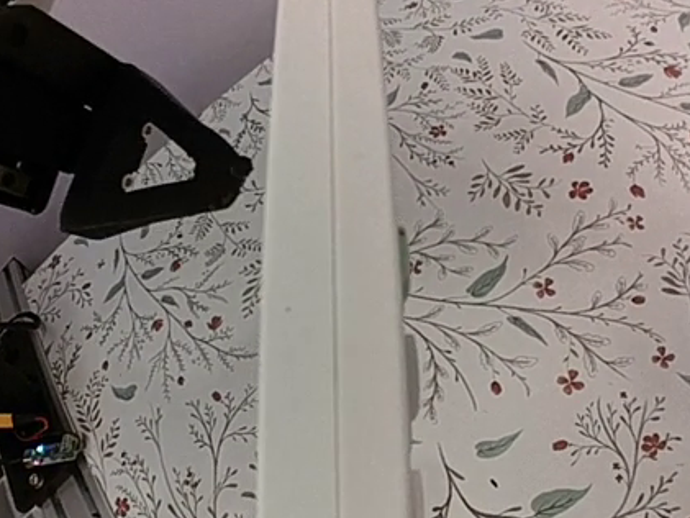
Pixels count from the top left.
For this image, determine the depth of pixel (122, 310).
(A) 140.5 centimeters
(B) 248.8 centimeters
(C) 44.8 centimeters
(D) 79.4 centimeters
Answer:
C
How far off is pixel (184, 422) from whoever took this picture?
(A) 17.8 centimeters
(B) 36.0 centimeters
Answer:
B
Does the gap between the lens and pixel (166, 194) exceed 40 centimeters?
(A) No
(B) Yes
Answer:
A
